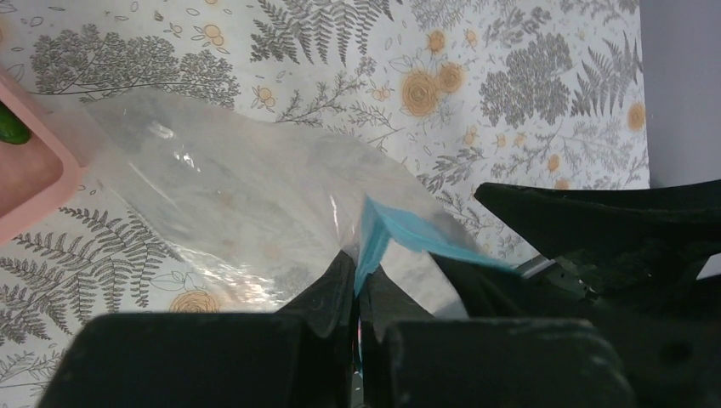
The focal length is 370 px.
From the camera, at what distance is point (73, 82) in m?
0.25

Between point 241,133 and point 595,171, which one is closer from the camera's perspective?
point 241,133

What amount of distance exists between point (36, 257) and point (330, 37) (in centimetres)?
28.3

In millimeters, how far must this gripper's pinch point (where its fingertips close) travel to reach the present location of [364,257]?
23

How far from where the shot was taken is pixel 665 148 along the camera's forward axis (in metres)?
0.55

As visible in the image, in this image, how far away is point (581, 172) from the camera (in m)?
0.48

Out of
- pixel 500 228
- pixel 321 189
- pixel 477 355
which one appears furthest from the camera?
pixel 500 228

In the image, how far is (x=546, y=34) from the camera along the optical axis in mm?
426

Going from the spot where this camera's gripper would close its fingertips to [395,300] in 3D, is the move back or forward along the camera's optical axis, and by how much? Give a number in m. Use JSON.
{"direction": "back", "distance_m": 0.061}

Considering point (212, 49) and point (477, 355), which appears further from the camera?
point (212, 49)

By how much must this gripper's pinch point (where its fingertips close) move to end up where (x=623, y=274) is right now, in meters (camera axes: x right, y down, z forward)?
(0.116, 0.010, 0.008)

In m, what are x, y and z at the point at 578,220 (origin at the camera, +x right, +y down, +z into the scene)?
(0.094, 0.006, 0.158)

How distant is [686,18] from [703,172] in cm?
21.5

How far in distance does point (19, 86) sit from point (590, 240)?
35.1 cm

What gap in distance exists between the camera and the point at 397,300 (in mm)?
89

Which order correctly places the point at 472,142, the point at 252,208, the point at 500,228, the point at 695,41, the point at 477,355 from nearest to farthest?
1. the point at 477,355
2. the point at 252,208
3. the point at 472,142
4. the point at 500,228
5. the point at 695,41

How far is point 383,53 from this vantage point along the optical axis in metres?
0.34

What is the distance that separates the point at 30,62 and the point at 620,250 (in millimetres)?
361

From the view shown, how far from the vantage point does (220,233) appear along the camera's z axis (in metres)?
0.31

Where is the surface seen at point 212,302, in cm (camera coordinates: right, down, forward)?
(-12.8, 8.1, 31.2)

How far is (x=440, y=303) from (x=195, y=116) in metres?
0.31

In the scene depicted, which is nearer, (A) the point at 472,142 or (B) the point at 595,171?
(A) the point at 472,142

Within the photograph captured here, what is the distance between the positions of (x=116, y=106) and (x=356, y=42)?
0.20 metres

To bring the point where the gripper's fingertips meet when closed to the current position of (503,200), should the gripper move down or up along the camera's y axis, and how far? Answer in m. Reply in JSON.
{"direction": "up", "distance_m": 0.023}

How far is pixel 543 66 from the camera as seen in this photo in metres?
0.43

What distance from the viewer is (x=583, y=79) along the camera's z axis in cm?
46.2

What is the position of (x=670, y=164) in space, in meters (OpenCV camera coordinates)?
(0.472, -0.067, 0.554)
